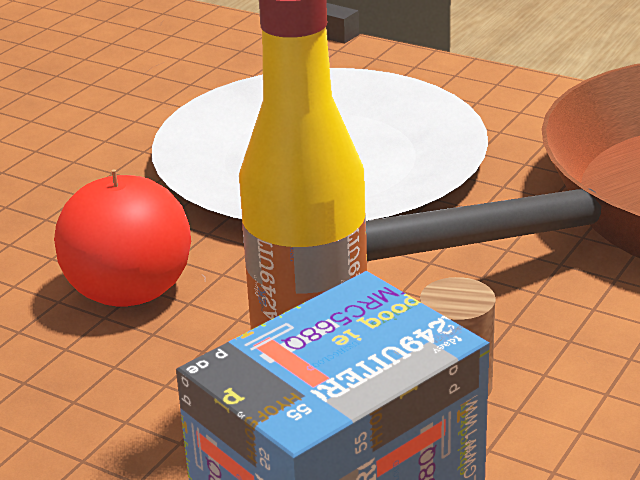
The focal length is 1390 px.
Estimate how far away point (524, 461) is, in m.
0.69
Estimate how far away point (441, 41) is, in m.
2.68
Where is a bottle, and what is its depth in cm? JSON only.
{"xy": [299, 171], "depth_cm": 63.2}
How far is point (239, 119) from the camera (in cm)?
99.9
